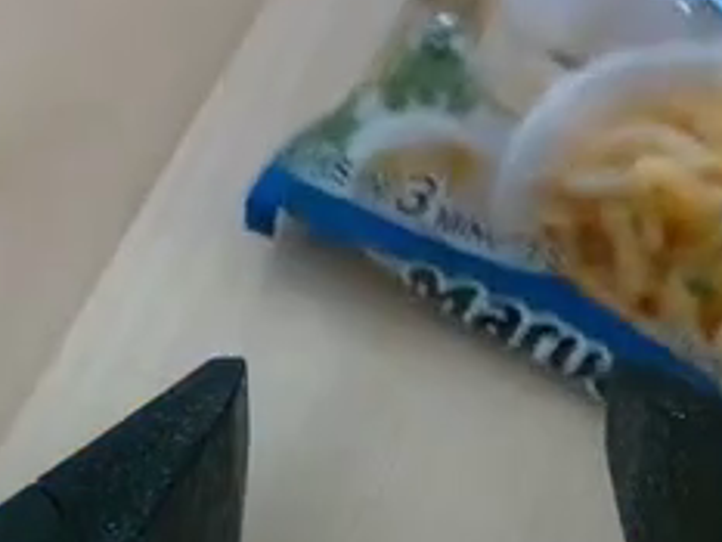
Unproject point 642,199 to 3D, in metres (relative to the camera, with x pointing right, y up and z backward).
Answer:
(0.032, 0.008, -0.114)

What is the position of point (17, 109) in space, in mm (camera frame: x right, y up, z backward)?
(-53, 25, -152)

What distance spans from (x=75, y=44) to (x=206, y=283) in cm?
4.6

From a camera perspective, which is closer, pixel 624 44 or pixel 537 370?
pixel 624 44

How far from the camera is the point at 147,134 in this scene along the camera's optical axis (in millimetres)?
151

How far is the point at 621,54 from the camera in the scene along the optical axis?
0.388ft

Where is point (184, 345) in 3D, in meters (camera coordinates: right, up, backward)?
(-0.024, -0.010, -0.139)

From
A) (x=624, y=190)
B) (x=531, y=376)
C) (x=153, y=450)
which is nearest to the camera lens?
(x=153, y=450)

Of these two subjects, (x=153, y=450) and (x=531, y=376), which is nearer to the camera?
(x=153, y=450)

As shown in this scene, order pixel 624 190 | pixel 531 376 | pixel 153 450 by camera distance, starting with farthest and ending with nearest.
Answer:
pixel 531 376 > pixel 624 190 > pixel 153 450

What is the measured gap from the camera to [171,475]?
77 mm

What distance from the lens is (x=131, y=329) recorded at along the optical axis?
139 mm

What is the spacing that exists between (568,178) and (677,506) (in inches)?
1.62

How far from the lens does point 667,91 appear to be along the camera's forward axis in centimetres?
11.7

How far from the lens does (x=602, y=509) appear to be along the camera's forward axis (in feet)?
0.434

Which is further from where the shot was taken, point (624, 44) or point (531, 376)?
point (531, 376)

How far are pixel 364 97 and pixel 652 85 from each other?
35mm

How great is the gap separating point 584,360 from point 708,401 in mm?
32

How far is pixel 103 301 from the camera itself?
0.141 metres

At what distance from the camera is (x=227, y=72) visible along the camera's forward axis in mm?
156

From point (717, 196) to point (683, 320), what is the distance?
0.016 metres

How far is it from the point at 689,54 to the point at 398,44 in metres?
0.035

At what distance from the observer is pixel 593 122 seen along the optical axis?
11.6 cm
